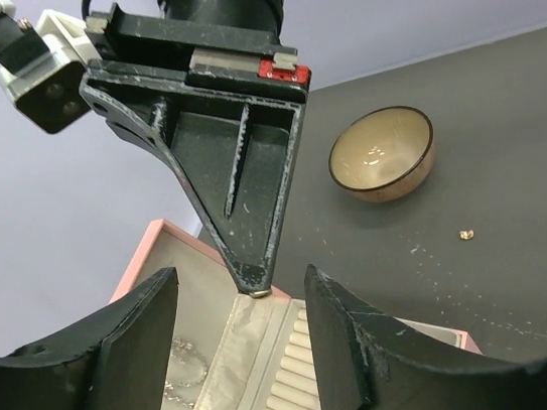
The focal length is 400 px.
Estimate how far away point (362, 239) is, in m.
0.507
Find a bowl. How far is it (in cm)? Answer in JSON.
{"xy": [383, 155], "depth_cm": 52.3}
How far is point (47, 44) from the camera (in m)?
0.195
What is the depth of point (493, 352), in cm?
35.6
